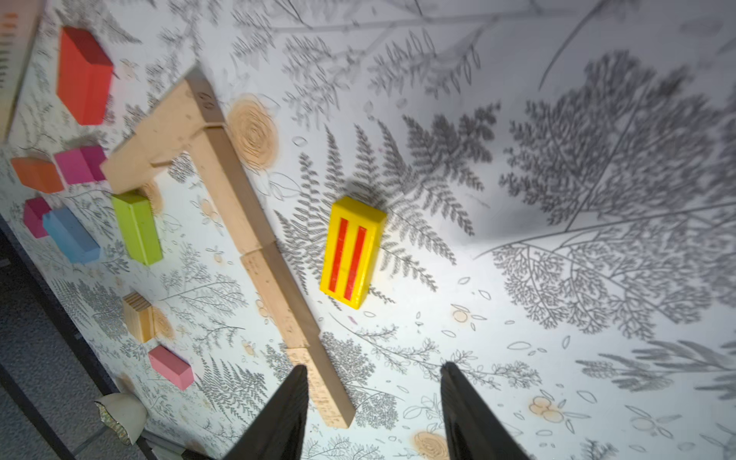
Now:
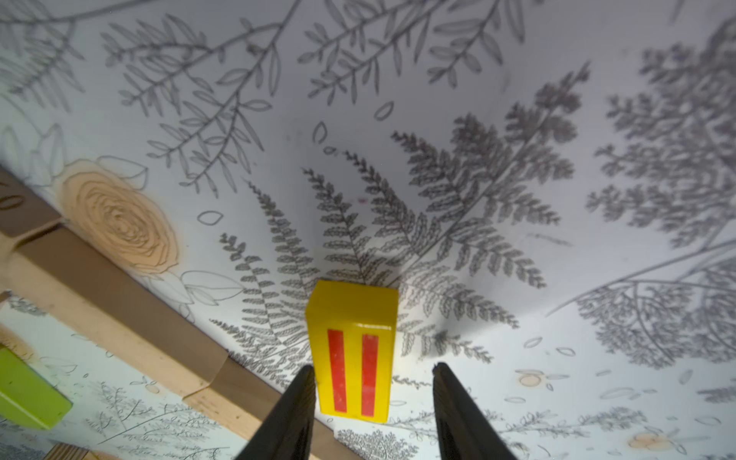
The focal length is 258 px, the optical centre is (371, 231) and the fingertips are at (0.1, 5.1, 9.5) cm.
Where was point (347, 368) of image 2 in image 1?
[344, 252]
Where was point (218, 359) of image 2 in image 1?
[269, 238]
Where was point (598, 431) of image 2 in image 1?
[506, 385]
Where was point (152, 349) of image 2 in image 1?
[241, 212]
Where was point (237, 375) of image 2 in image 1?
[276, 255]
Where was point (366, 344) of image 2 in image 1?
[359, 235]
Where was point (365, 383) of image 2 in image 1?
[351, 267]
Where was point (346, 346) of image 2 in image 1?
[347, 233]
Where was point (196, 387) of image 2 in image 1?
[252, 248]
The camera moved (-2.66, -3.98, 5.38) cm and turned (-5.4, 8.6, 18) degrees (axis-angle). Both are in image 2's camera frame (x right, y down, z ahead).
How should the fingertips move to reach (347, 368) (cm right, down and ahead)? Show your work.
Match in image 1: (344, 252)
Lens distortion: small
Corrected for the turn = (344, 252) rotated by (5.4, -8.6, -18) degrees = (309, 242)
Disparity in y = 242 - 368 = -126 px
Pixels from centre = 242 - 231 = 11 px
Depth = (focal length * move down - pixels from centre * move ahead) / disparity = (258 * (-3.98) - 11 * 5.38) / (-126) = (-1026.84 - 59.18) / (-126) = -1086.02 / (-126) = 8.6 cm
Right of the camera: about -0.8 cm
Down from the camera: about 4.3 cm
From the fingertips = (right, down, depth) - fingertips = (-0.8, 4.3, 8.6) - (0.1, 5.1, 9.5) = (-0.9, -0.8, -0.9) cm
Would closing now pinch that exact spot? maybe
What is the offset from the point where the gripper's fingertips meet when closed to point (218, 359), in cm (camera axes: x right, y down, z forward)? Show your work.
Match in image 1: (269, 238)
Lens distortion: small
Corrected for the turn = (269, 238) rotated by (5.4, -8.6, -18) degrees = (226, 253)
Disparity in y = 253 - 359 = -106 px
Pixels from centre = 253 - 231 = 22 px
Depth = (focal length * move down - pixels from centre * move ahead) / disparity = (258 * (-3.98) - 22 * 5.38) / (-106) = (-1026.84 - 118.36) / (-106) = -1145.2 / (-106) = 10.8 cm
Right of the camera: about -6.4 cm
Down from the camera: about 5.0 cm
From the fingertips = (right, down, depth) - fingertips = (-6.4, 5.0, 10.8) - (0.1, 5.1, 9.5) = (-6.5, -0.1, 1.3) cm
Would closing now pinch that exact spot? no
